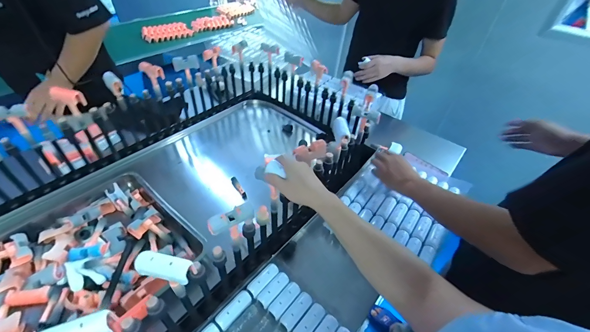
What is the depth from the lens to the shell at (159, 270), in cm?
37.4
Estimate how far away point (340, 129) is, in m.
0.64
